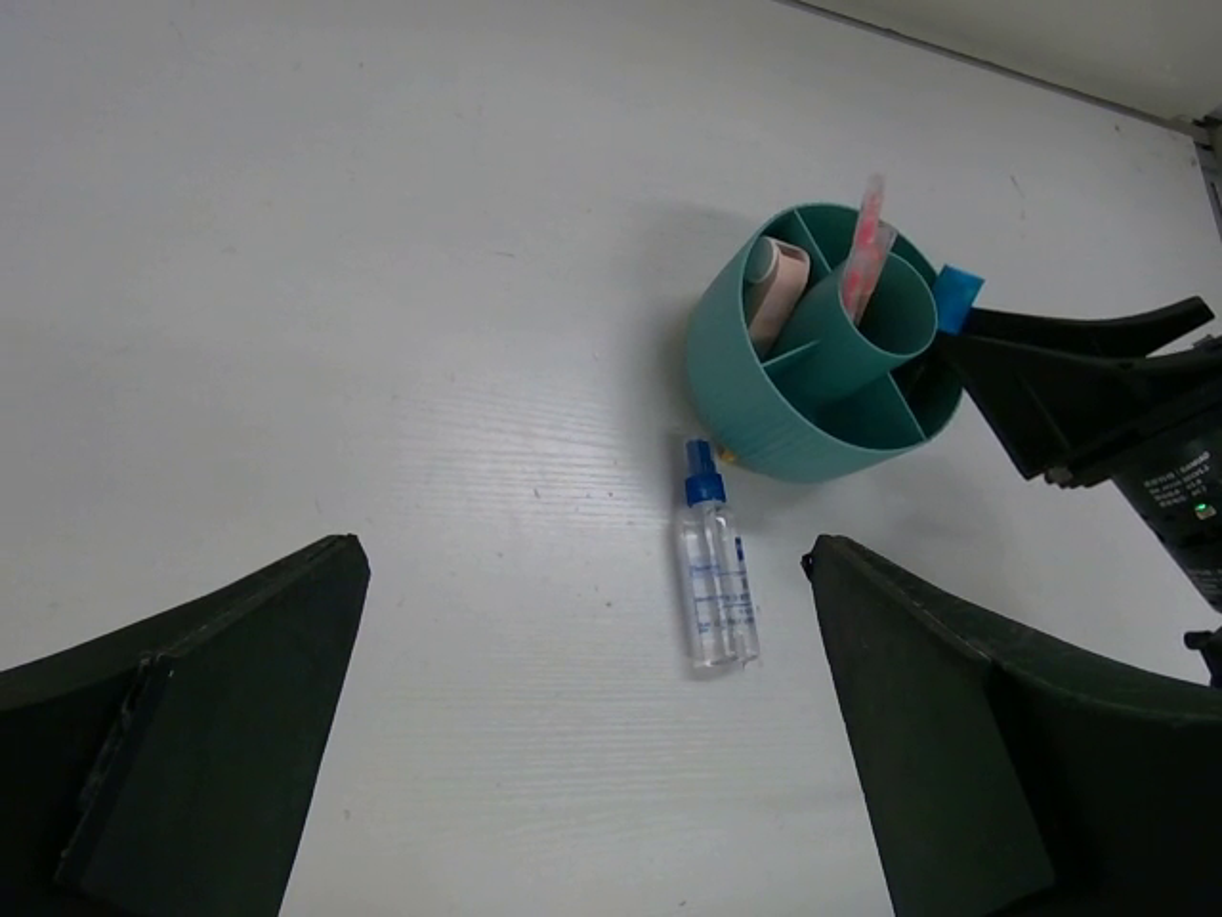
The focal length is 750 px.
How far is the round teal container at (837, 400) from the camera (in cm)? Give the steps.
Real size ≈ 14.9 cm
Edge pixels: (786, 210), (843, 474)
Size in pixels = √((843 − 786)² + (474 − 210)²) = 270 px
Depth = focal length × real size ÷ size in pixels = 750 × 14.9 ÷ 270 = 41.4 cm
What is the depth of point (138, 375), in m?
0.36
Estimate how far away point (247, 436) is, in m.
0.37
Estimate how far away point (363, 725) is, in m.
0.36
